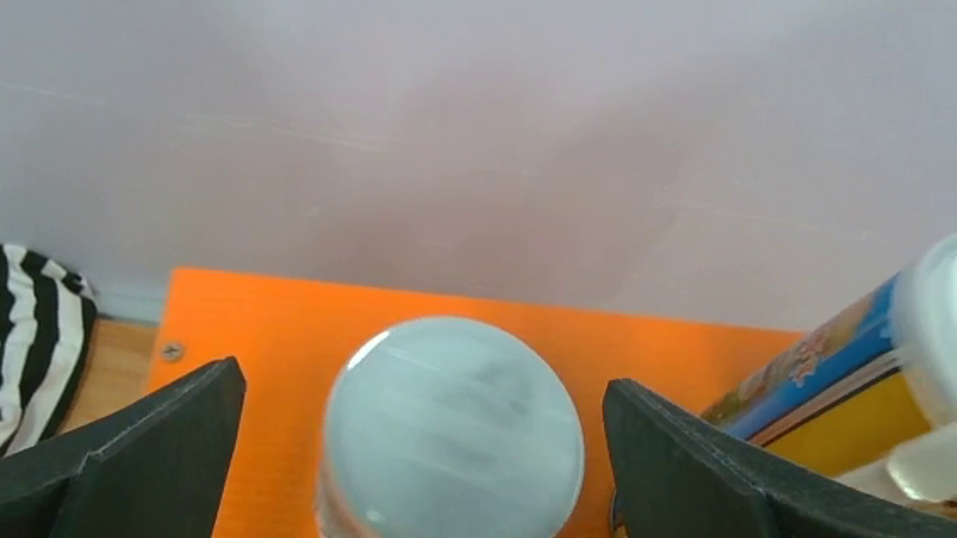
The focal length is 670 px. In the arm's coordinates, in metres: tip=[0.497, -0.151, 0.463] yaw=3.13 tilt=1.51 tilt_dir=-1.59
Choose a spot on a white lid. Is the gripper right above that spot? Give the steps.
White lid: pixel (453, 440)
Spot straight below the gripper: (405, 420)
Offset right in the picture ≈ 0.013 m
Offset up in the picture ≈ -0.004 m
Picture right, in the arm's axes = (cos(yaw), sin(yaw)) = (cos(3.13), sin(3.13)) = (-1.000, 0.012)
Picture up, in the arm's axes = (-sin(yaw), cos(yaw)) = (-0.012, -1.000)
Move = offset right × picture right + offset up × picture up = 0.013 × (-1.000, 0.012) + (-0.004) × (-0.012, -1.000) = (-0.013, 0.004) m
Target = tip + move = (0.497, -0.151) + (-0.013, 0.004) = (0.484, -0.147) m
Distance to move = √((-0.013)² + 0.004²) = 0.014 m
Lined up (within 0.02 m)? 0.014 < 0.02, so yes
